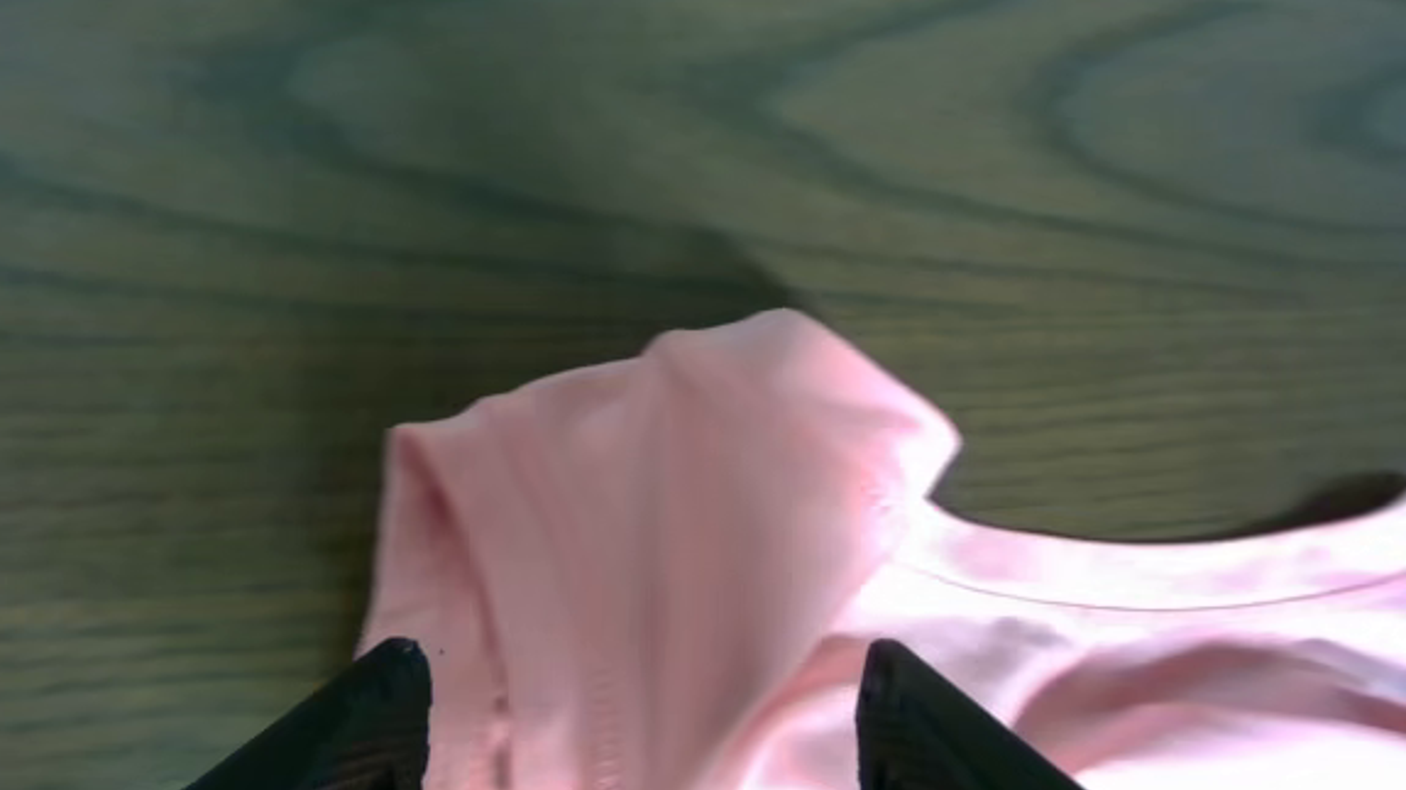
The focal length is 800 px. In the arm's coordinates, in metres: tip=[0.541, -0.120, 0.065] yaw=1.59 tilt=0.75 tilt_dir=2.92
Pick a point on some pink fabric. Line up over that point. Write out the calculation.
Pink fabric: pixel (666, 531)
Spot straight below the gripper: (557, 655)
Error right in the picture: about 0.021 m
Error up in the picture: about 0.025 m
Picture right, in the arm's axes = (cos(yaw), sin(yaw)) = (cos(1.59), sin(1.59)) = (-0.019, 1.000)
Picture up, in the arm's axes = (-sin(yaw), cos(yaw)) = (-1.000, -0.019)
Move = error right * picture right + error up * picture up = 0.021 * (-0.019, 1.000) + 0.025 * (-1.000, -0.019) = (-0.025, 0.021) m
Goal = tip + move = (0.541, -0.120) + (-0.025, 0.021) = (0.516, -0.099) m
Distance to move = sqrt((-0.025)^2 + 0.021^2) = 0.033 m
Lined up before the move (within 0.02 m)? 0.033 >= 0.02, so no
